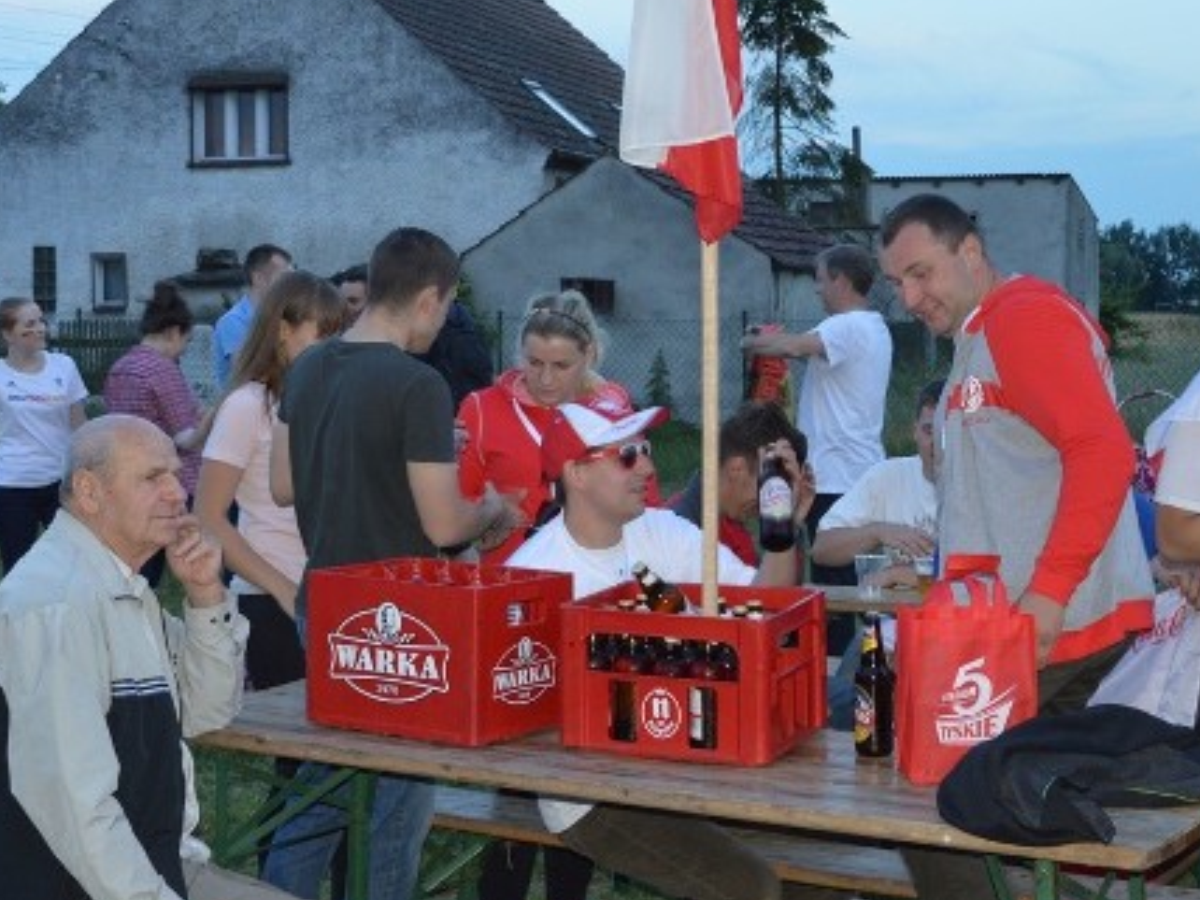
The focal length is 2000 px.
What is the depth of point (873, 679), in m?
4.004
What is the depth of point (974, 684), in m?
3.670
